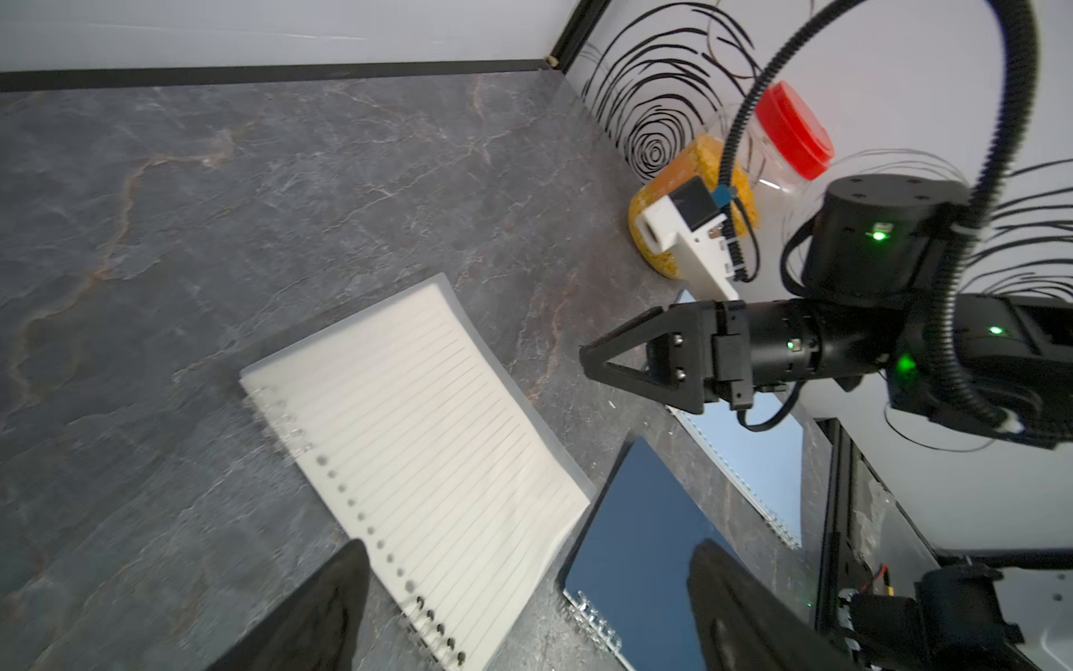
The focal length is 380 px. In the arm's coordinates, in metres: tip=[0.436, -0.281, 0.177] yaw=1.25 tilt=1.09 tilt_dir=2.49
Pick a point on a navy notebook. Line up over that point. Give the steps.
Navy notebook: at (640, 552)
Where the gripper would land: (384, 563)
Gap right in the image ≈ 0.205 m
Gap up in the image ≈ 0.007 m
Image right, in the arm's axes = (cos(yaw), sin(yaw)) = (cos(1.25), sin(1.25)) = (0.315, 0.949)
Image up, in the arm's axes = (-sin(yaw), cos(yaw)) = (-0.949, 0.315)
Move = gap right × image right + gap up × image up = 0.205 × (0.315, 0.949) + 0.007 × (-0.949, 0.315) = (0.058, 0.197) m
New position = tip + move = (0.436, -0.281) + (0.058, 0.197) = (0.494, -0.084) m
Distance to move = √(0.058² + 0.197²) = 0.205 m
Lined up to begin with (within 0.02 m)? 0.205 ≥ 0.02, so no
